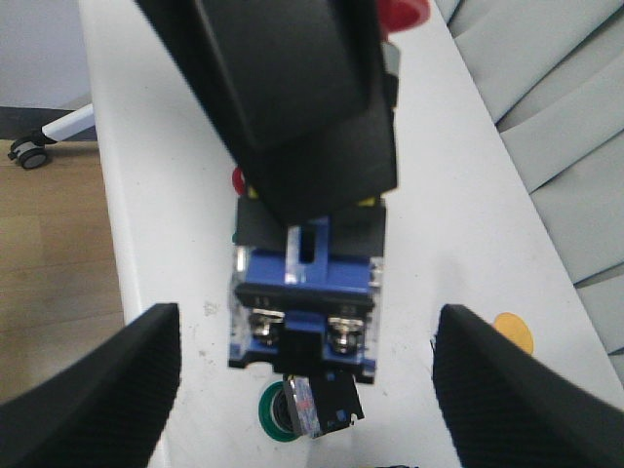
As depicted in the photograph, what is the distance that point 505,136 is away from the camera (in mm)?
632

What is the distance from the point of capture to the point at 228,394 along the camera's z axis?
332 millimetres

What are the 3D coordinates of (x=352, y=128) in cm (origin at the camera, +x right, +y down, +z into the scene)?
(0.6, -1.6, 8.1)

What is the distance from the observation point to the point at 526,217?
0.597m

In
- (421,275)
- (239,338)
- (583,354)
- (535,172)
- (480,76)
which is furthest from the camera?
(480,76)

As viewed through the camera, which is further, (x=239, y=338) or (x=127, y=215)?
(x=127, y=215)

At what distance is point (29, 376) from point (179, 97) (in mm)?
757

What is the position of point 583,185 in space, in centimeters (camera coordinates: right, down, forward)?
(30.8, -4.4, 55.5)

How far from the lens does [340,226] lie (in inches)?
3.93

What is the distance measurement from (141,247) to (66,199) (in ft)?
2.828

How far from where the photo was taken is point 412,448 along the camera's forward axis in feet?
1.255

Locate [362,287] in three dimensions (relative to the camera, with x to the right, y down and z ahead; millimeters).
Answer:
(10, 13, 98)

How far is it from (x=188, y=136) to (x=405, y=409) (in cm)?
29.1

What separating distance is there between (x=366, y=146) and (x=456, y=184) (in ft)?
1.638

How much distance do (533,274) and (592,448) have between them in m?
0.539

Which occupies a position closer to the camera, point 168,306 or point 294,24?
point 294,24

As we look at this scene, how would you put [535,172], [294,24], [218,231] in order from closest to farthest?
[294,24] < [218,231] < [535,172]

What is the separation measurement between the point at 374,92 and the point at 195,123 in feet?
1.194

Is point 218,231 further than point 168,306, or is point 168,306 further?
point 218,231

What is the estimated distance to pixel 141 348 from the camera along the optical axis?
90 mm

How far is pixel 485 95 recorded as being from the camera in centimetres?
65.5

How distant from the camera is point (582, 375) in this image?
1.696 feet

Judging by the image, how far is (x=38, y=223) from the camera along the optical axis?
104.0cm
